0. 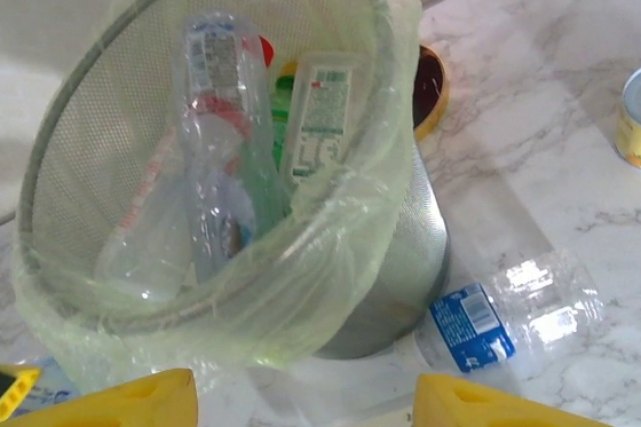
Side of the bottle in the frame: right.
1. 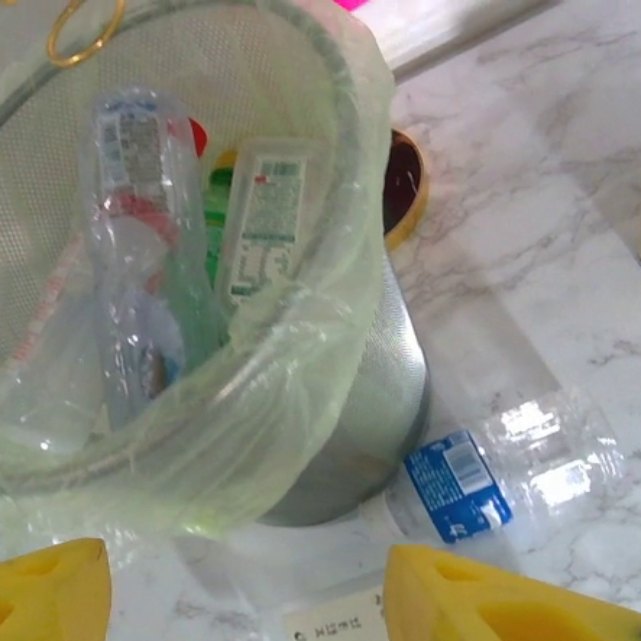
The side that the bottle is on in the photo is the right.
